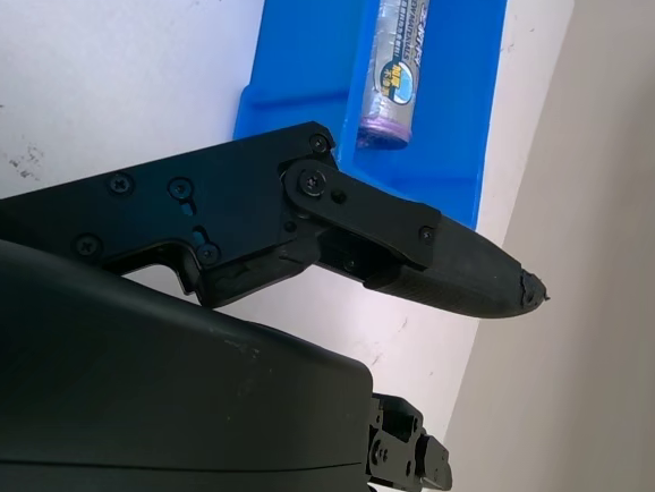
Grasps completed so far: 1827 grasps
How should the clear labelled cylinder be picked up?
Grip it gently around its sides.
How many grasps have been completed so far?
1827 grasps
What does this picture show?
A black robotic gripper with screwed-together joints and a worn fingertip reaches over a pale surface, near a blue plastic container holding a clear cylindrical item with a printed label.
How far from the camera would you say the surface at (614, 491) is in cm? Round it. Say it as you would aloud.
Forty-five centimetres
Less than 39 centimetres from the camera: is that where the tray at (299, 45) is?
Yep
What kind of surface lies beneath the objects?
They are on a plain, whitish surface with a few dark marks.
